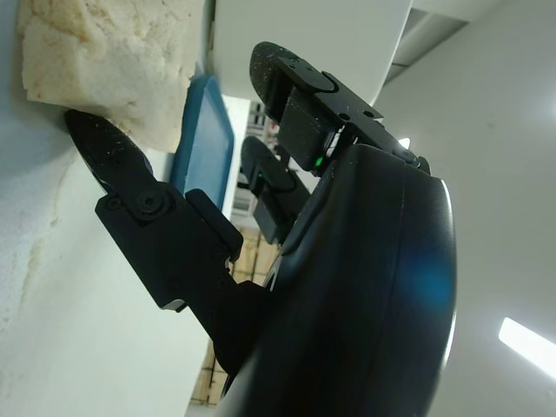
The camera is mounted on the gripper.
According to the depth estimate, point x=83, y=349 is 13.6 cm from the camera.
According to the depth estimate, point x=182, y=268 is 7.0 cm from the camera.
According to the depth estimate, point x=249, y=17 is 21.5 cm from the camera.
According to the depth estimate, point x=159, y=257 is 7.0 cm from the camera.
